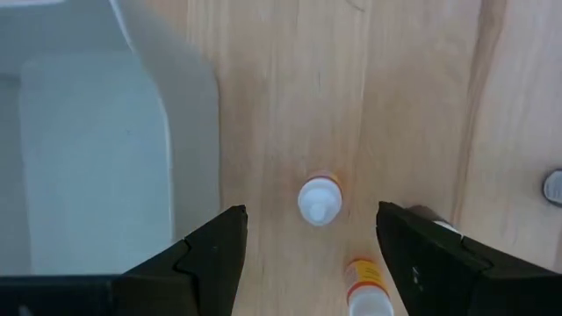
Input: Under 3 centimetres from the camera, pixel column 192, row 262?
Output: No.
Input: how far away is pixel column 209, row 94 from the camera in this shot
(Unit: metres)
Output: ~0.133 metres.
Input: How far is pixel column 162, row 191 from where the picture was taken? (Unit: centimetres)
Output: ~15.5 centimetres.
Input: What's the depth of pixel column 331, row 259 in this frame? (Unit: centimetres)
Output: ~14.4 centimetres.
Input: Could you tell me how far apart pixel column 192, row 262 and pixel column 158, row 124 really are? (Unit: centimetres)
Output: ~10.9 centimetres.
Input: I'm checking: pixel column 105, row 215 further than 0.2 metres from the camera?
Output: No.
